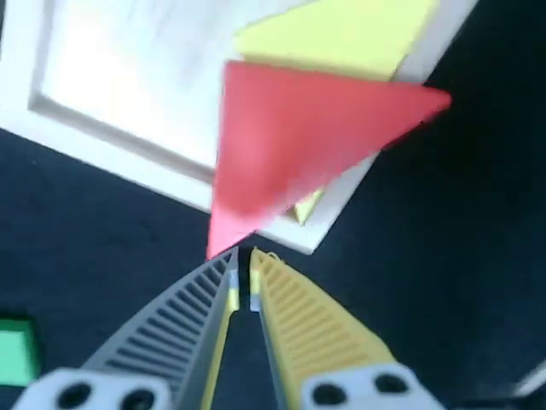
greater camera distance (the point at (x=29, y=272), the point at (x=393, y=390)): The point at (x=29, y=272)
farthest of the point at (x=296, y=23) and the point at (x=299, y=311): The point at (x=296, y=23)
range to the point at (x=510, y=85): 14.1 cm
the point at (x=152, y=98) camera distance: 14.3 cm
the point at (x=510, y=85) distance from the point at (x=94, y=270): 18.6 cm
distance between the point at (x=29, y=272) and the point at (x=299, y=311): 14.0 cm
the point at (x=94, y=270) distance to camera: 17.6 cm
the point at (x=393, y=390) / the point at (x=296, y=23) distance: 11.3 cm
